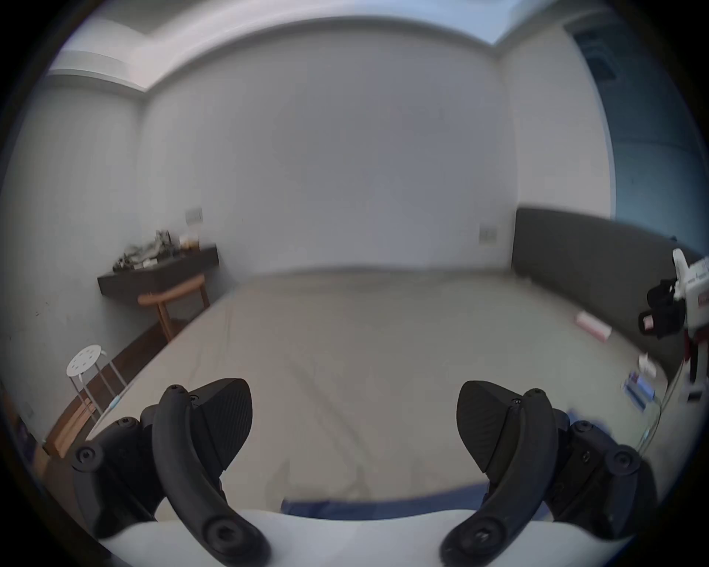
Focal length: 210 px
- Does the camera see the surface at (367,193) at a greater distance than the surface at (414,437)? Answer in JSON.
- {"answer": true}
- Tell me the distance from the viewpoint to the surface at (194,223). In centimeters, please. Answer in JSON.
- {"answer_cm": 125.8}
- Distance from camera to the surface at (507,131) minus distance to the surface at (478,417): what is it in centimeters? Answer in JSON.
- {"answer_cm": 98.2}
- which of the surface at (441,210) and the surface at (307,309) does the camera see from farther away
Answer in JSON.
- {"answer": "surface at (441,210)"}
